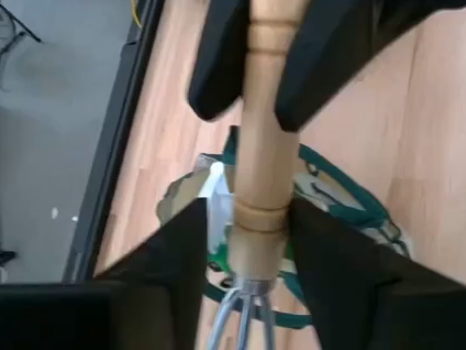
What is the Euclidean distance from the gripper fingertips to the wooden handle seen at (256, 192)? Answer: about 1.7 cm
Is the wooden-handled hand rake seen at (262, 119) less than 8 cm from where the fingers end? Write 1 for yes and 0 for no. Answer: 1
